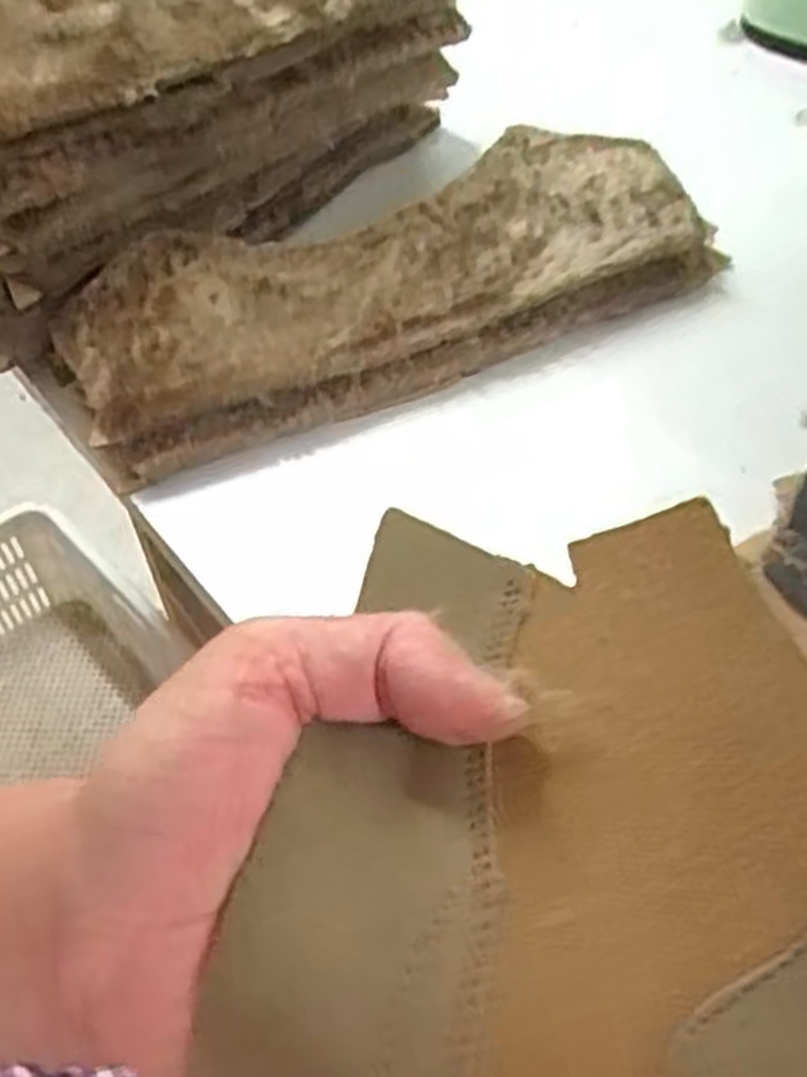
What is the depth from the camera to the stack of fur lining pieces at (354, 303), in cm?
51.5
